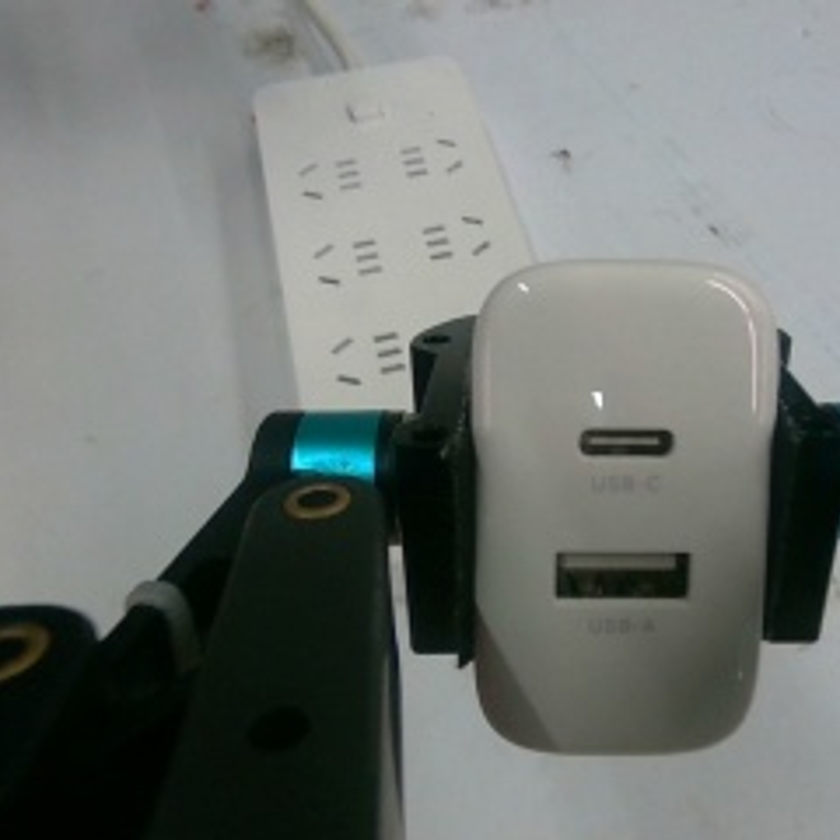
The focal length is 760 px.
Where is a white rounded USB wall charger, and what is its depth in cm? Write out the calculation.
Pixel: (617, 502)
Edges: (626, 264), (626, 754)
Span in pixels = 754 - 264 = 490 px
True span ≈ 6.1 cm
Depth = focal length × true span / span in pixels = 760 × 6.1 / 490 = 9.5 cm
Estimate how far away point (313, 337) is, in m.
0.249
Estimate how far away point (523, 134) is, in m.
0.340
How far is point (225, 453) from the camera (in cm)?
26.0
